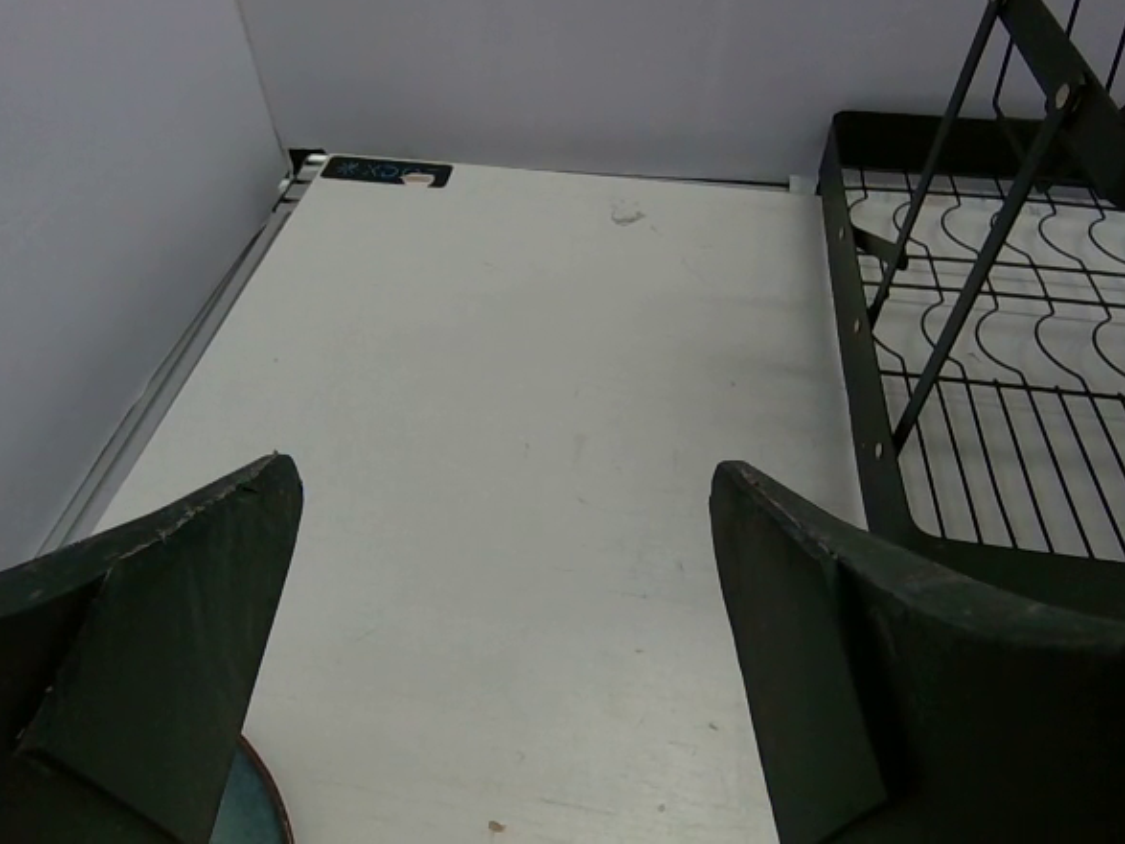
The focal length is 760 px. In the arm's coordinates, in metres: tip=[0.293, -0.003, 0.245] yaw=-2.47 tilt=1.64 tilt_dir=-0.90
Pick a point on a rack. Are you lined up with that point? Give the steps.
Rack: pixel (991, 240)
Spot straight below the gripper: (512, 806)
Offset right in the picture ≈ 0.189 m
Offset up in the picture ≈ 0.155 m
Picture right, in the arm's axes = (cos(yaw), sin(yaw)) = (cos(-2.47), sin(-2.47)) = (-0.783, -0.622)
Picture up, in the arm's axes = (-sin(yaw), cos(yaw)) = (0.622, -0.783)
Move = offset right × picture right + offset up × picture up = 0.189 × (-0.783, -0.622) + 0.155 × (0.622, -0.783) = (-0.052, -0.239) m
Goal = tip + move = (0.293, -0.003) + (-0.052, -0.239) = (0.241, -0.242) m
Distance to move = √((-0.052)² + (-0.239)²) = 0.245 m
Lined up (within 0.02 m)? 0.245 ≥ 0.02, so no
